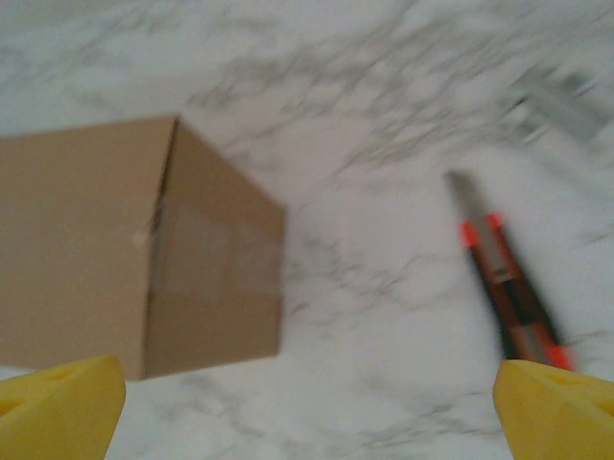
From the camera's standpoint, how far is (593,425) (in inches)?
2.46

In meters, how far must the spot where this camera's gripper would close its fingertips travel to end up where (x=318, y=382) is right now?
0.226

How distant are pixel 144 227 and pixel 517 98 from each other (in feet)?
0.920

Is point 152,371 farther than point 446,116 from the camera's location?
No

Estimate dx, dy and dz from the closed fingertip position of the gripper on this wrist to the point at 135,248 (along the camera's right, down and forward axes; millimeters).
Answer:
(-81, -29, 84)

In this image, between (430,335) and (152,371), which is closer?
(152,371)

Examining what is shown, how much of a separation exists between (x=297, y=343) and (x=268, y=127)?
20.8 cm

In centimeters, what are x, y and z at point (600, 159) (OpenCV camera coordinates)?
(21.0, -5.3, 26.8)

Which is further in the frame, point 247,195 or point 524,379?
point 247,195

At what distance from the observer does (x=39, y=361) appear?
17.9 cm

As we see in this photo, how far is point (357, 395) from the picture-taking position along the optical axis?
0.957 ft

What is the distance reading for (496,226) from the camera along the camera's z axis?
279mm

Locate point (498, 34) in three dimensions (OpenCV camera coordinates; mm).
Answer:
(167, -173, 325)

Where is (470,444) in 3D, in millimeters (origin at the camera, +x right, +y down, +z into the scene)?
(115, 148, 262)

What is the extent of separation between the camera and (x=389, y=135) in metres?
0.334

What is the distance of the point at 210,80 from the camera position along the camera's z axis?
1.355 ft

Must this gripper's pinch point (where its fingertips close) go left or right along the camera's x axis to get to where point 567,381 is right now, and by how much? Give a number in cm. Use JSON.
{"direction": "right", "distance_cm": 5.3}

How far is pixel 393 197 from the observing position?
1.049ft

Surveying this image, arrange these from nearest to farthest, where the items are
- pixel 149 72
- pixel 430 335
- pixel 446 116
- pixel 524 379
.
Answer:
pixel 524 379
pixel 430 335
pixel 446 116
pixel 149 72

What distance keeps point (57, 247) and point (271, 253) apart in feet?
0.506

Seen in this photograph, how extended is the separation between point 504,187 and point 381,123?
117 millimetres

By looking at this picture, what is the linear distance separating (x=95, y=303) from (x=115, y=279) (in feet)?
0.049

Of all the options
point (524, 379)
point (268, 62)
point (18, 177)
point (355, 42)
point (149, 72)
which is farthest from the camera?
point (149, 72)

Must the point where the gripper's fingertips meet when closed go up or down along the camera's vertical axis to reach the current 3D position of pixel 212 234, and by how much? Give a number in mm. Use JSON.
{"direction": "up", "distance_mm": 35}

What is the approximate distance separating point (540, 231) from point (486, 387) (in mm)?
121

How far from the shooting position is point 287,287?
0.330m

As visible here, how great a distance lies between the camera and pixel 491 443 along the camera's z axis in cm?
25.8
